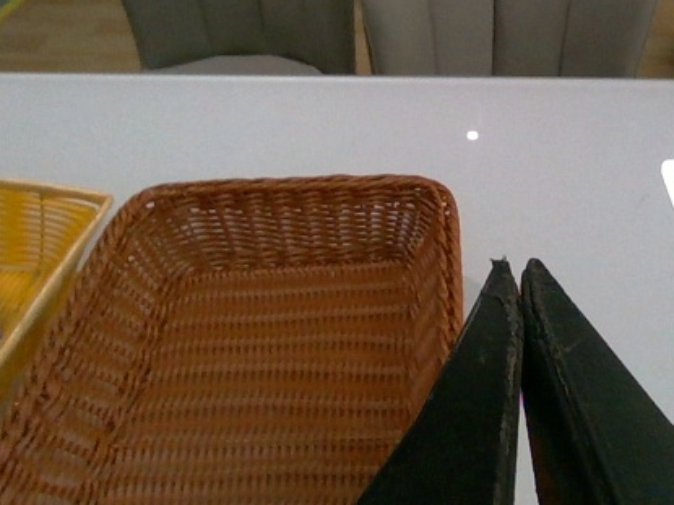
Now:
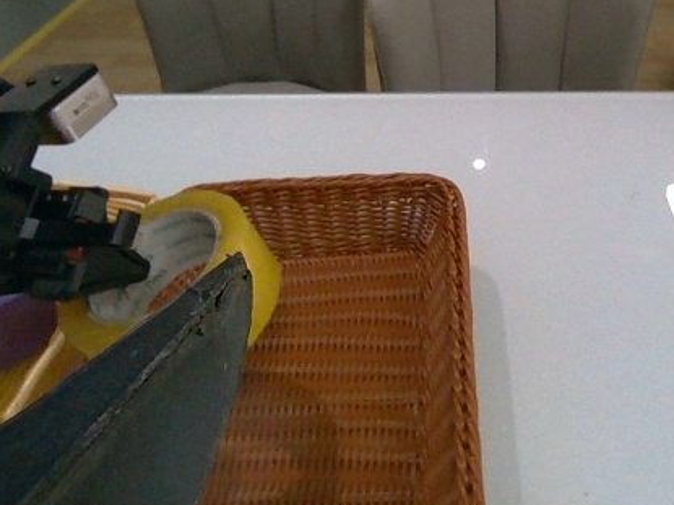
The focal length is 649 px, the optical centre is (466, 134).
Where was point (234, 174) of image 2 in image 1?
[203, 170]
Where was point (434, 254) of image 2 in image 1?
[423, 266]
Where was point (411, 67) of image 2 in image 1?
[403, 45]
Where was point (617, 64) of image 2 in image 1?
[623, 45]
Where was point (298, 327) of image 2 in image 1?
[269, 350]
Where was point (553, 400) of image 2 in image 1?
hidden
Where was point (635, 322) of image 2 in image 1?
[645, 344]
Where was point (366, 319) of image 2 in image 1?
[345, 340]
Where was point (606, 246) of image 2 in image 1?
[613, 254]
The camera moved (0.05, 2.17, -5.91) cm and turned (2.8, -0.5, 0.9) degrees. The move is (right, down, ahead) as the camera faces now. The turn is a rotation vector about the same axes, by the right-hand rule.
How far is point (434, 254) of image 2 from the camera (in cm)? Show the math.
In image 1: (423, 266)
Lens distortion: small
Corrected for the turn = (423, 266) rotated by (-2.8, 0.5, -0.9) degrees = (431, 300)
Disparity in y = 300 - 254 = 46 px
Pixels from centre = 300 - 134 = 166 px
Depth = (focal length * move down - pixels from centre * move ahead) / disparity = (649 * 2.17 - 166 * (-5.91)) / 46 = (1408.33 - (-981.06)) / 46 = 2389.39 / 46 = 51.9 cm
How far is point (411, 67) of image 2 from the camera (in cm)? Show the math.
In image 1: (403, 45)
Lens distortion: small
Corrected for the turn = (403, 45) rotated by (-2.8, 0.5, -0.9) degrees = (408, 78)
Disparity in y = 78 - 67 = 11 px
Pixels from centre = 78 - 134 = -56 px
Depth = (focal length * move down - pixels from centre * move ahead) / disparity = (649 * 2.17 - (-56) * (-5.91)) / 11 = (1408.33 - 330.96) / 11 = 1077.37 / 11 = 97.9 cm
